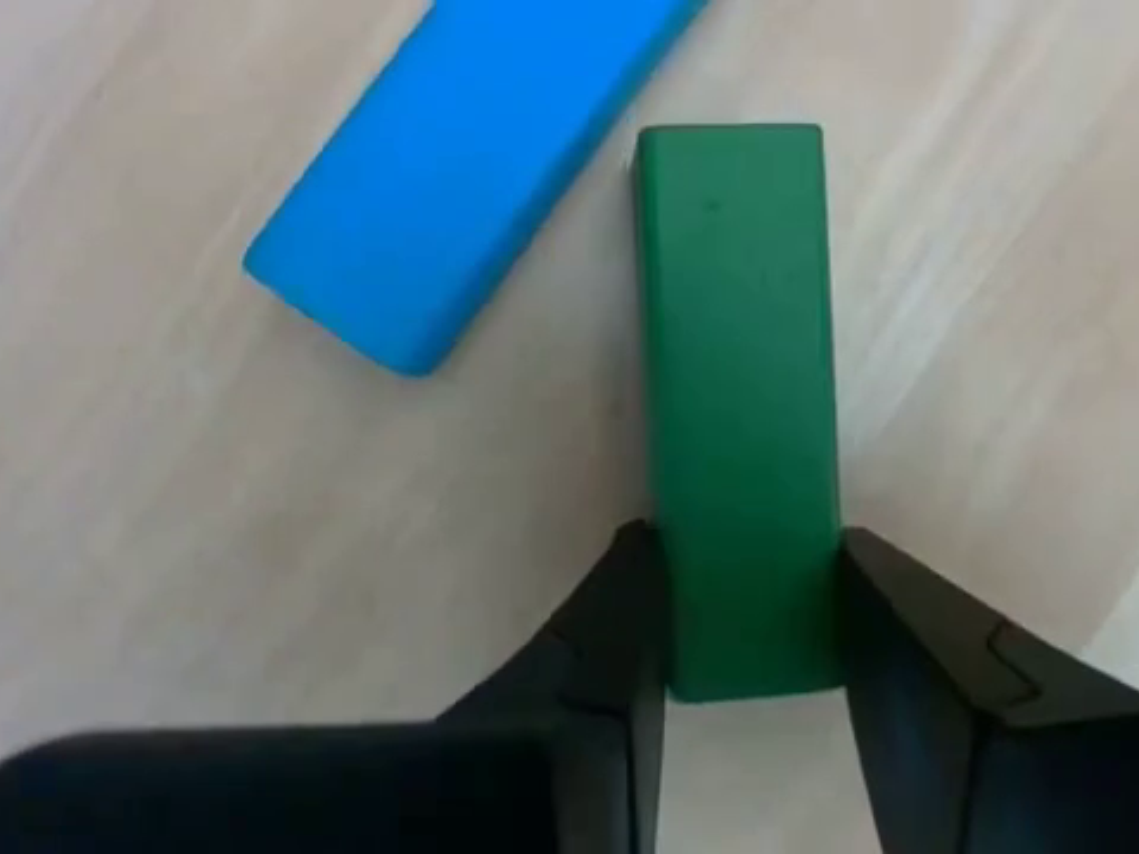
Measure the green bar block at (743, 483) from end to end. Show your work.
True span ≈ 7.1 cm
Opposite edges: (727, 127), (754, 696)
Span in the image = √((754 - 727)² + (696 - 127)²) = 570 px
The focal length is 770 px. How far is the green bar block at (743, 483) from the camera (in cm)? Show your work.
Depth = focal length × true span / span in the image = 770 × 7.1 / 570 = 9.6 cm
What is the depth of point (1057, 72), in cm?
10.8
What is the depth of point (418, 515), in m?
0.102
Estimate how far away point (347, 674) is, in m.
0.103
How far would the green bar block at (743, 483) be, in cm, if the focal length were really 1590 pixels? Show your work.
Depth = focal length × true span / span in the image = 1590 × 7.1 / 570 = 19.8 cm
